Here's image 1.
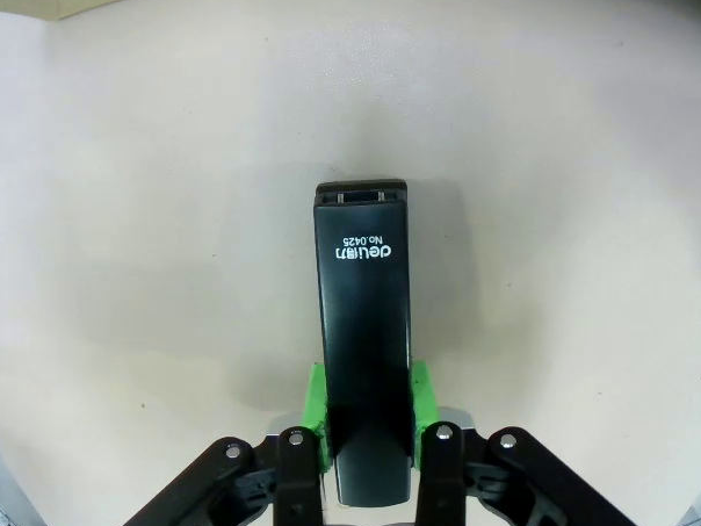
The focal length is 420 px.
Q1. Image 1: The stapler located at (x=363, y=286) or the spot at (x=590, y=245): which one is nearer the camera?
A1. stapler located at (x=363, y=286)

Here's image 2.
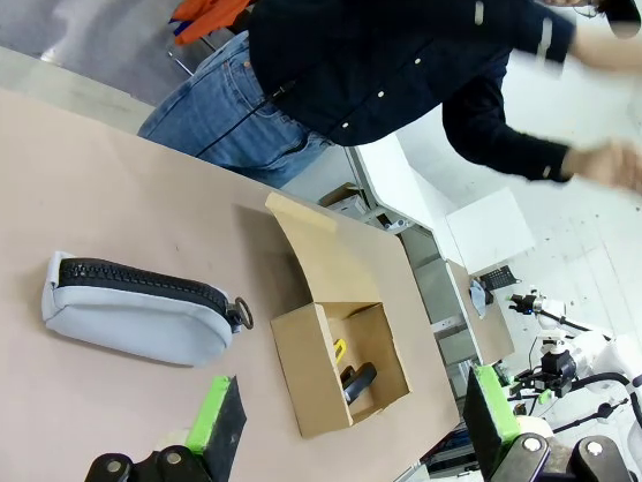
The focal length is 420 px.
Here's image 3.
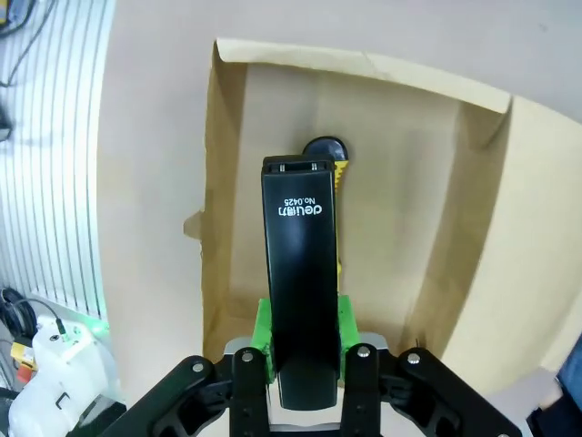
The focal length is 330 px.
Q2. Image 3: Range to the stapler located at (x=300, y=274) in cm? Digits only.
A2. 11.8

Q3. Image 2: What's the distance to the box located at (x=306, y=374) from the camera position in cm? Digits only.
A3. 57.6

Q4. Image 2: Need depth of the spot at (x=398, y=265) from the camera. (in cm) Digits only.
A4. 116.5

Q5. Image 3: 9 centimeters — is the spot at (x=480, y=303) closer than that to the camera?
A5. No

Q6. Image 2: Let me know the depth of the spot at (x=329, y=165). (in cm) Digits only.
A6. 250.4

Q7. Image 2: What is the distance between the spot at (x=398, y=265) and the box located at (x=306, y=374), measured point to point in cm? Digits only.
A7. 64.6

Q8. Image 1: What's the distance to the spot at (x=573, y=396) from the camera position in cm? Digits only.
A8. 18.6

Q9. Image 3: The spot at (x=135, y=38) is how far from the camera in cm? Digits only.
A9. 24.8

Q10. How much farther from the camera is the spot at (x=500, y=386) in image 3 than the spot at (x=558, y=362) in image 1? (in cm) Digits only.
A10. 5.8

